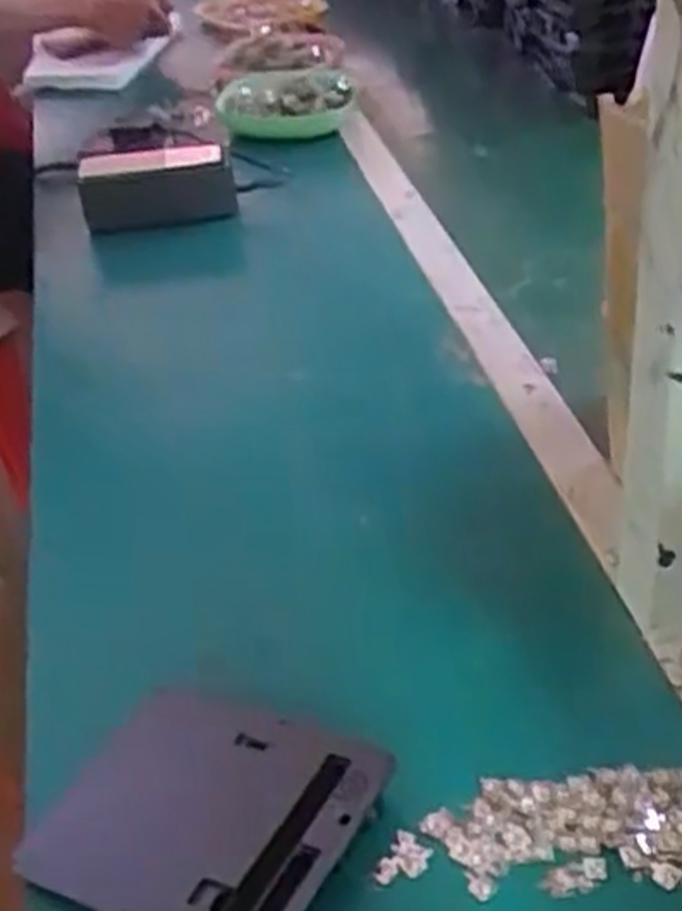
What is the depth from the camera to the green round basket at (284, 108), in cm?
112.5
